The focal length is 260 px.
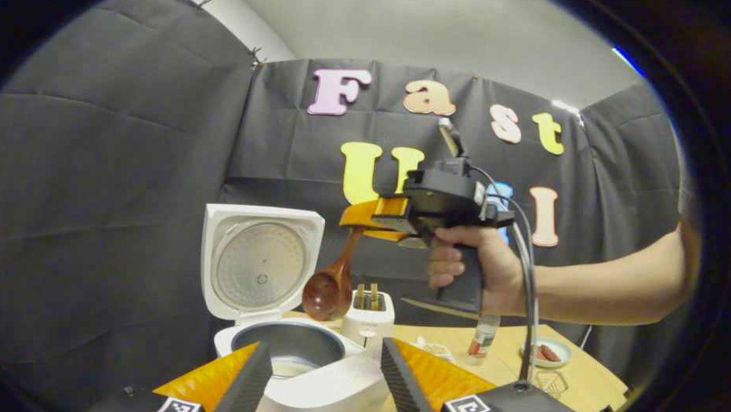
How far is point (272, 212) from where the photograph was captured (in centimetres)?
43.7

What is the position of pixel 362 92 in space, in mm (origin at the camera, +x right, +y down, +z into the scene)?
(8, -658, 1154)

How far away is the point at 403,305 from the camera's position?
3.255 ft

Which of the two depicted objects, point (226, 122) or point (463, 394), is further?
point (226, 122)

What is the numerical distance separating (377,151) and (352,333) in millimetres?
828

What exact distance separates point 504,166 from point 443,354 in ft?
3.158

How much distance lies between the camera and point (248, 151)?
107.9 centimetres

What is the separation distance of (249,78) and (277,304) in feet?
4.342

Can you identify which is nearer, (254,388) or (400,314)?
(254,388)

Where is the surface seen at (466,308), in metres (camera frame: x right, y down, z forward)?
(0.102, 0.106, 0.209)

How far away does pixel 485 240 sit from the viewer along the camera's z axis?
239 mm

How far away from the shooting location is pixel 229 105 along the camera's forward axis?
1016 millimetres

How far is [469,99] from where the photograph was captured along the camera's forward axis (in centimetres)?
111.6

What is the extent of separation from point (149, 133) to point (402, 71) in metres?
1.241

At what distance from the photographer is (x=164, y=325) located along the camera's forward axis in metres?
0.623

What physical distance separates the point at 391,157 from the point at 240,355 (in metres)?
1.063

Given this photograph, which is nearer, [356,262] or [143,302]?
[143,302]

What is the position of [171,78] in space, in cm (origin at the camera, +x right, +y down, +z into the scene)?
(-72.7, -64.1, 65.4)

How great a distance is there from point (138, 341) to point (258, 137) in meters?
1.151

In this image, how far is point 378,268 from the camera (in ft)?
3.313

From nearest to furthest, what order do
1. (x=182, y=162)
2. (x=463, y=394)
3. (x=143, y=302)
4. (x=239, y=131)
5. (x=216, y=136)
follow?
(x=463, y=394), (x=143, y=302), (x=182, y=162), (x=216, y=136), (x=239, y=131)

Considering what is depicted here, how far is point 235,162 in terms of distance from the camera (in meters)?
1.068

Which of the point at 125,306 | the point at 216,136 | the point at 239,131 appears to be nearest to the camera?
the point at 125,306
